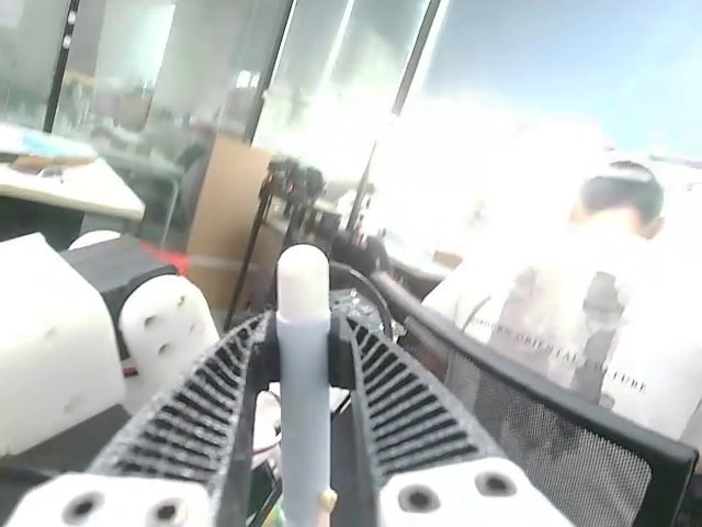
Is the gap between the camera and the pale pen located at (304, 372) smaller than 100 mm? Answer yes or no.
no
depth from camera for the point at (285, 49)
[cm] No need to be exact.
It's about 309 cm away.
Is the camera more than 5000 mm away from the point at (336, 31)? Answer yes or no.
no
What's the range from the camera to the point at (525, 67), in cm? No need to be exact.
I'd say 263 cm.
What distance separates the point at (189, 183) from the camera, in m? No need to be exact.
Looks like 2.99 m.
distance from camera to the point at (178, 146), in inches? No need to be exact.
Roughly 115 in.
